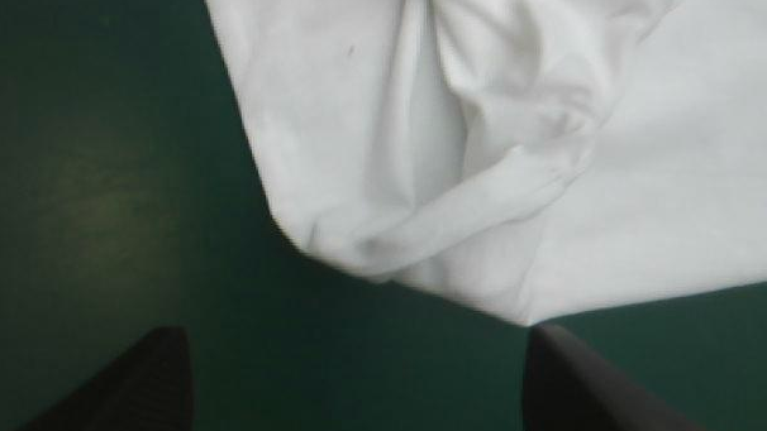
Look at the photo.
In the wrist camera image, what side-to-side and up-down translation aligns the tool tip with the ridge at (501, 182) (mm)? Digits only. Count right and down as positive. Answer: [48, -5]
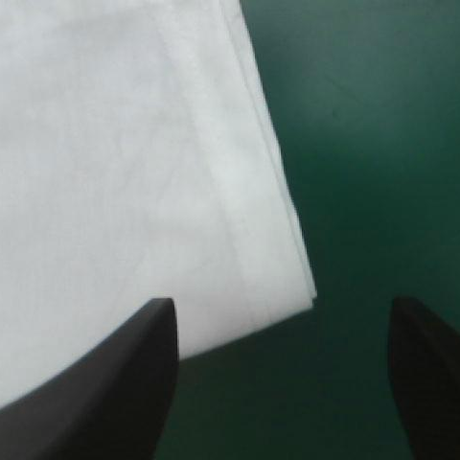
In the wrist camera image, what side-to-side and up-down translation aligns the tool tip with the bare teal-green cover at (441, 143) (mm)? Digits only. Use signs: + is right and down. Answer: [55, -33]
